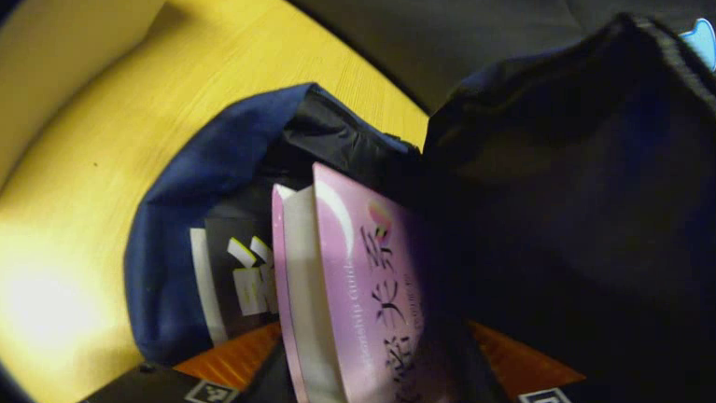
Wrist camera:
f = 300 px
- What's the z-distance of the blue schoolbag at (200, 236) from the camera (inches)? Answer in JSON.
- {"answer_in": 6.2}
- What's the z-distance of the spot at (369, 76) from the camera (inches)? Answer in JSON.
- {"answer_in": 15.3}
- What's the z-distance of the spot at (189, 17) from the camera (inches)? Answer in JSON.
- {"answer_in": 7.8}
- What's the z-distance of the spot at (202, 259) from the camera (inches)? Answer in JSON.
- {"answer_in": 6.0}
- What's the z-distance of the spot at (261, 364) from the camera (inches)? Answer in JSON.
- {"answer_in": 3.6}
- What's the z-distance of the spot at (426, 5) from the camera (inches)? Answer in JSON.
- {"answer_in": 10.9}
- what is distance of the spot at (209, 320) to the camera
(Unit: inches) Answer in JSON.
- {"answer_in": 5.6}
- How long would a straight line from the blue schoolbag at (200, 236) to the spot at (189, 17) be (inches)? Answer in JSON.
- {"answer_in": 9.4}
